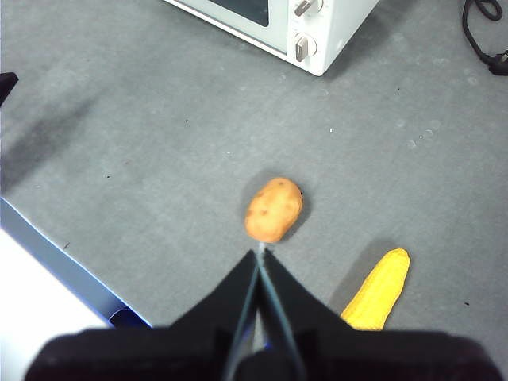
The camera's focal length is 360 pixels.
Q: If the photo were rotated 90 degrees clockwise, which would be further left: the yellow corn cob or the potato?
A: the yellow corn cob
Q: Listing them right to left as the camera sees them, which should I name first, the yellow corn cob or the potato?
A: the yellow corn cob
Q: After rotating the image a quarter turn to the left, would the potato sit above or below the yellow corn cob?
A: below
